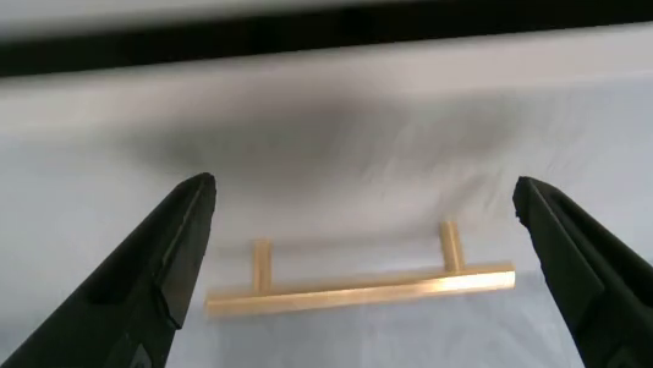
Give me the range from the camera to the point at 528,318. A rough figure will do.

approximately 60cm

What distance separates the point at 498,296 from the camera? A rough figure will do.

approximately 62cm

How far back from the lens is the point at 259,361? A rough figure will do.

approximately 61cm

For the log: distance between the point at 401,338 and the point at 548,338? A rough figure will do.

approximately 23cm

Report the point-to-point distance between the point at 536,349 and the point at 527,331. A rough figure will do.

approximately 3cm

